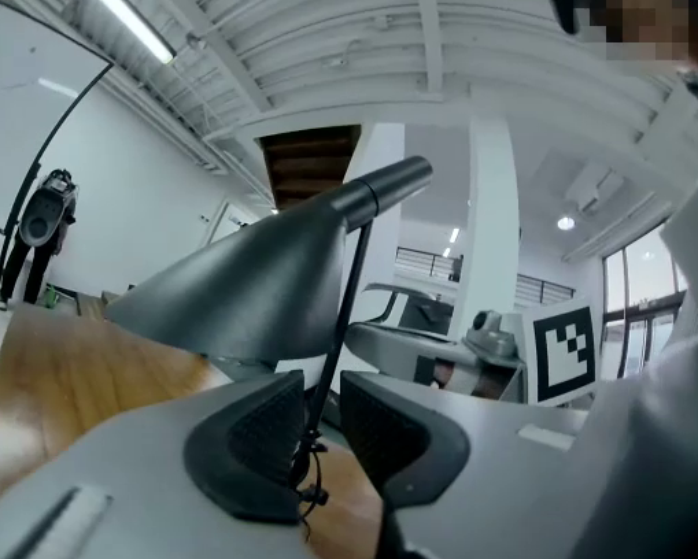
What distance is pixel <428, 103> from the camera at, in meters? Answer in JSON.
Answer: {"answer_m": 1.247}
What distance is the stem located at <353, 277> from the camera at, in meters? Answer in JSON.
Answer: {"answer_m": 0.193}
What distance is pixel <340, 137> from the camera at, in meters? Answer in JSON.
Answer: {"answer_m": 1.897}
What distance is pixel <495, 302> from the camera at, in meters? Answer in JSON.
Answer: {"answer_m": 0.811}
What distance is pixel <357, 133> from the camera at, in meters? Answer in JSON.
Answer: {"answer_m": 1.838}
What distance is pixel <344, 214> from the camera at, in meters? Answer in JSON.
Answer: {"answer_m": 0.167}
